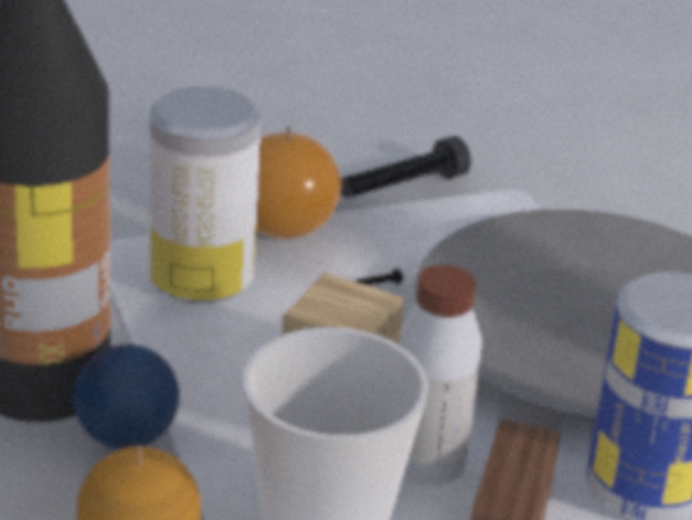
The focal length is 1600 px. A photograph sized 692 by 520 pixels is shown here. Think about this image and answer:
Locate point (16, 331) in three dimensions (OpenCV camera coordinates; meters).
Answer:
(-0.176, 0.038, 0.865)

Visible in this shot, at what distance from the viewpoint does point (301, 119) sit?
122.4cm

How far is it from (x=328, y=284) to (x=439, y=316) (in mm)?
130

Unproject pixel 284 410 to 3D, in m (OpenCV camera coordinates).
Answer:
(-0.032, 0.077, 0.835)

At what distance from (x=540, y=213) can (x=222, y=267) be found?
23.2 centimetres

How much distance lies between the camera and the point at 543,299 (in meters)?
1.024

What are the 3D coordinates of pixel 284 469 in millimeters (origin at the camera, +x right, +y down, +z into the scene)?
(-29, 100, 778)

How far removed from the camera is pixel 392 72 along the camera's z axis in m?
1.305

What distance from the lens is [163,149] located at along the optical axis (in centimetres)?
94.9

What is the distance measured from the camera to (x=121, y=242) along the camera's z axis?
41.59 inches

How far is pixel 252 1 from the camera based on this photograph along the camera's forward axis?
1409 mm

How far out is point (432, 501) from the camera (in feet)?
2.818

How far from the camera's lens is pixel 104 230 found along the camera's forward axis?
863mm

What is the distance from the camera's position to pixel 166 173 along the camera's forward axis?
957 mm
